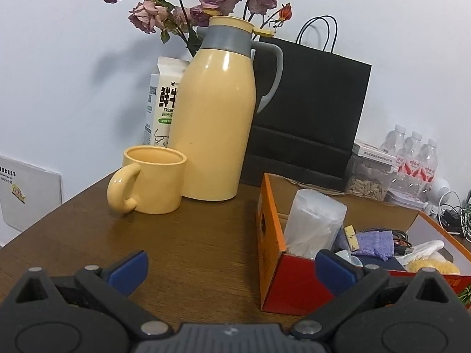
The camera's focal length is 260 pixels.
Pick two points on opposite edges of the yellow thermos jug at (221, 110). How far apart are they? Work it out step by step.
True size ≈ 13.1 cm
Endpoints: (177, 93), (251, 122)
Size in the image = √((251 − 177)² + (122 − 93)²) = 79 px
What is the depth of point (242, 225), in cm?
38.3
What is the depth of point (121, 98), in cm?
65.6
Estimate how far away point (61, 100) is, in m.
0.672
